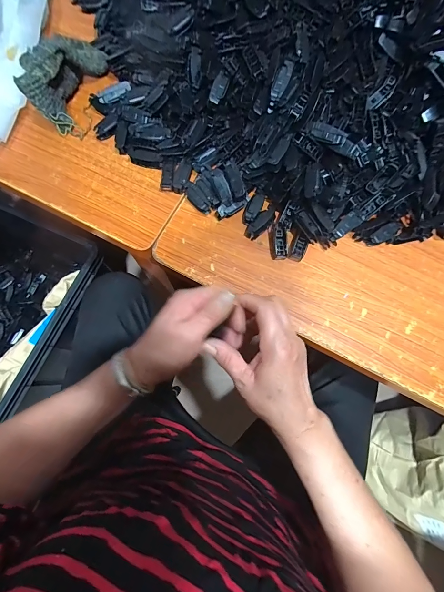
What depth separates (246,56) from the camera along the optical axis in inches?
14.60

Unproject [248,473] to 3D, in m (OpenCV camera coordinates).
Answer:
(0.036, 0.243, 0.407)

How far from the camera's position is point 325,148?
0.374 meters

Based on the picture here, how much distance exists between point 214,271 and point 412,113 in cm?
33.5

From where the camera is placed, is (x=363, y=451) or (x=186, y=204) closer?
(x=186, y=204)

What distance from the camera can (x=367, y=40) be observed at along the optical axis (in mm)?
393

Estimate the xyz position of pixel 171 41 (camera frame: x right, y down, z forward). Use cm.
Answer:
(-7.0, -35.2, 41.2)

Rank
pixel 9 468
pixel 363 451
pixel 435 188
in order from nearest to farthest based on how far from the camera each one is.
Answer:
1. pixel 9 468
2. pixel 435 188
3. pixel 363 451

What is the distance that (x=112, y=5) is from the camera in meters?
0.458

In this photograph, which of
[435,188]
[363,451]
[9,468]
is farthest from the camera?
[363,451]

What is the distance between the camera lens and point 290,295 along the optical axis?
376 mm

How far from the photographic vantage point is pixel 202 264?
384 mm

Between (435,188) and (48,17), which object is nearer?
(435,188)

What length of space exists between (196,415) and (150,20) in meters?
0.863

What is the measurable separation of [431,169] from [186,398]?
783 mm

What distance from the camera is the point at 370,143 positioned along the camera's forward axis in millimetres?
384

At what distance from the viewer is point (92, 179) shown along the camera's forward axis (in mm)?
416

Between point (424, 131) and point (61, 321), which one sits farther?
point (61, 321)

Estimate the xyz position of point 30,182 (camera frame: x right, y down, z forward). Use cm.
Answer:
(-26.6, -15.8, 41.4)

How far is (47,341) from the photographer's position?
650 millimetres

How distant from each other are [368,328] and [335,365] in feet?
0.543

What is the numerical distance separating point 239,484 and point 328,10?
619mm

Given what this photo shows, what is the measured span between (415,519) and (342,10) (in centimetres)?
96.6
